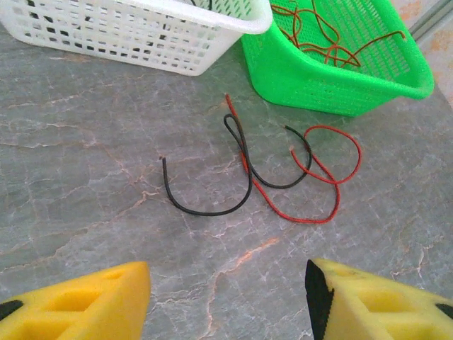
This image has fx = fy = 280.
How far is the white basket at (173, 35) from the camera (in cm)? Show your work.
Actual size: about 20.7 cm
Edge pixels: (15, 37), (238, 37)
Size in the image = 238 - 15 = 223 px
Depth = focal length * actual size / size in the image = 280 * 20.7 / 223 = 26.0 cm
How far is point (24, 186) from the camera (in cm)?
21.2
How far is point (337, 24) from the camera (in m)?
0.499
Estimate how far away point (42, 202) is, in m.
0.212
